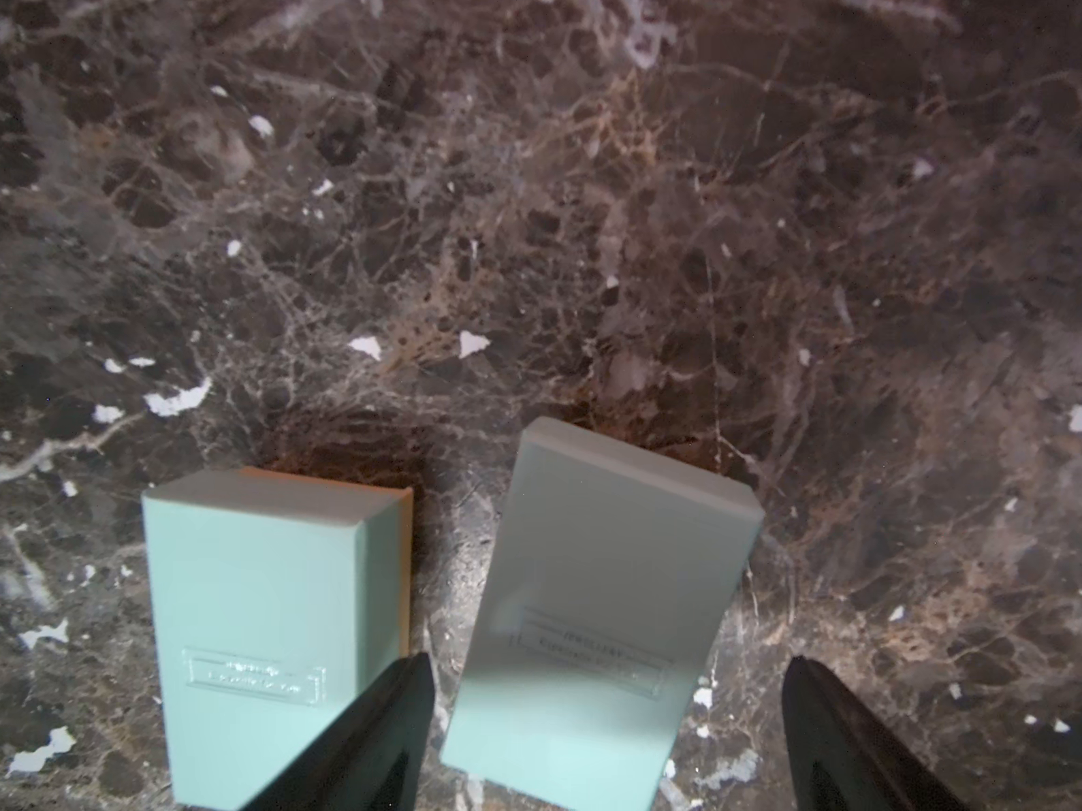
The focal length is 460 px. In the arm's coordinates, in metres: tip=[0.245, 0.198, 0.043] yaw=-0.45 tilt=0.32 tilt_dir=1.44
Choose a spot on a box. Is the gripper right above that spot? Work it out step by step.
Box: pixel (627, 534)
Going straight down, the gripper lands at: (609, 662)
Error right in the image: about 0.004 m
Error up in the image: about 0.027 m
Image right, in the arm's axes = (cos(yaw), sin(yaw)) = (cos(-0.45), sin(-0.45)) = (0.900, -0.435)
Image up, in the arm's axes = (-sin(yaw), cos(yaw)) = (0.435, 0.900)
Move = error right * image right + error up * image up = 0.004 * (0.900, -0.435) + 0.027 * (0.435, 0.900) = (0.015, 0.023) m
Goal = tip + move = (0.245, 0.198) + (0.015, 0.023) = (0.260, 0.221) m
Distance to move = sqrt(0.015^2 + 0.023^2) = 0.027 m
Lined up (within 0.02 m)? 0.027 >= 0.02, so no
